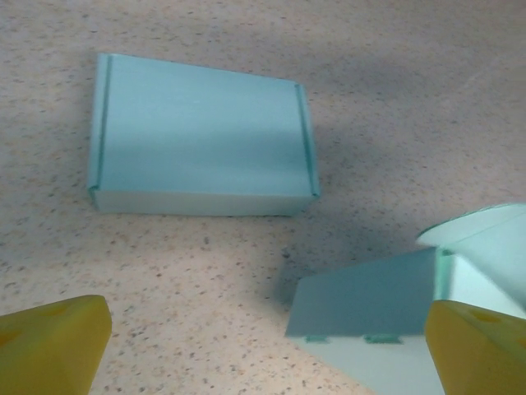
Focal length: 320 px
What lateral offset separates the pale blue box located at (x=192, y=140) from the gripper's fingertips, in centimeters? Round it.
5 to the left
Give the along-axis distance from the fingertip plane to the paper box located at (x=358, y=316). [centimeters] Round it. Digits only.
5
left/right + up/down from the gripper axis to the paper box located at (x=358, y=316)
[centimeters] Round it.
5 to the right; 5 down
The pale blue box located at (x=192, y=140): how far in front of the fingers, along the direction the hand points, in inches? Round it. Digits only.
6
